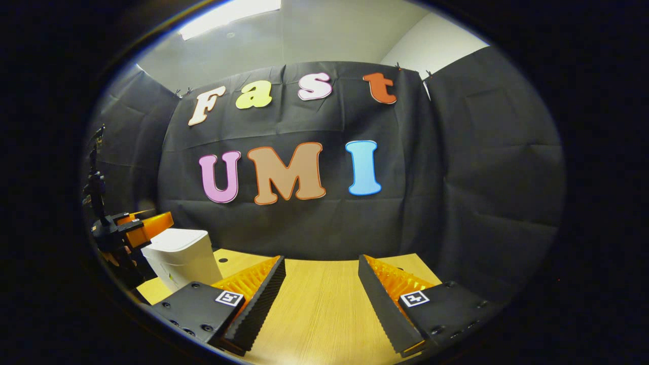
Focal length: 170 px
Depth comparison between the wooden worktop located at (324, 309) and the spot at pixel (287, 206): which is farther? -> the spot at pixel (287, 206)
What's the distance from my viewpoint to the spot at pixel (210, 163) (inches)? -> approx. 31.1 inches
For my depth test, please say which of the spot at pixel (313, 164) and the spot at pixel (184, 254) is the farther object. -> the spot at pixel (313, 164)
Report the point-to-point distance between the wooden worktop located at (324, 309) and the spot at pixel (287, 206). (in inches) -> approx. 21.7 inches
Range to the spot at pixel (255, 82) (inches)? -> approx. 29.3 inches
